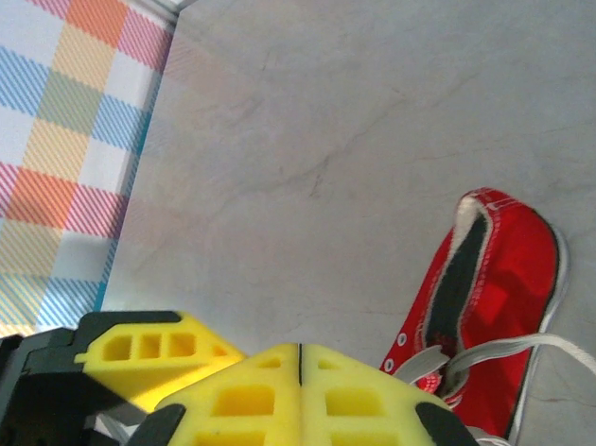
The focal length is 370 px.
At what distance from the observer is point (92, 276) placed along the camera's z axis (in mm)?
703

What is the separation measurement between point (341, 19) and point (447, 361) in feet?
1.17

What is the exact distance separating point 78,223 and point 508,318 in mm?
707

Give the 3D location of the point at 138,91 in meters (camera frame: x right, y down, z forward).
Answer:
(-0.317, -0.262, 0.731)

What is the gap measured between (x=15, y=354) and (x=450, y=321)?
0.668ft

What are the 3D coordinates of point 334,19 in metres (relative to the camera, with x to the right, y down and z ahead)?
(0.040, -0.223, 0.405)

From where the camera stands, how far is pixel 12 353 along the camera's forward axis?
0.472ft

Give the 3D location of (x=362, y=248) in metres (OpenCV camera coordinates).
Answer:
(0.055, 0.022, 0.316)

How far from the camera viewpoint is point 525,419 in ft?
0.71

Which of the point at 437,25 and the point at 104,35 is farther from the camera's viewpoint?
the point at 104,35

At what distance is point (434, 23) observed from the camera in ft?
1.04

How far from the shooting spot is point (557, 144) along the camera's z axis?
0.774ft

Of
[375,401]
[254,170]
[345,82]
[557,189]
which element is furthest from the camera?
[254,170]

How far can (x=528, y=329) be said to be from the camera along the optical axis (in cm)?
19.8

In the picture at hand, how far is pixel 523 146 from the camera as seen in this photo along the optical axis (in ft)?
0.82

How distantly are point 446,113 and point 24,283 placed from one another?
702 mm

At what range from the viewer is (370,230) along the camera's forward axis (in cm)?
31.5

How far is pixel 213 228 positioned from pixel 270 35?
10.32 inches

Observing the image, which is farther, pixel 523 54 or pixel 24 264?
pixel 24 264

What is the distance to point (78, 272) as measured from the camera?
68.5 cm

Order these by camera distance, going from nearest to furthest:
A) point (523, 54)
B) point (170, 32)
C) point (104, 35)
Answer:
point (523, 54) → point (104, 35) → point (170, 32)

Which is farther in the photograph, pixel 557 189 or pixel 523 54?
pixel 523 54

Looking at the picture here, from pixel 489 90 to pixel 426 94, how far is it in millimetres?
50
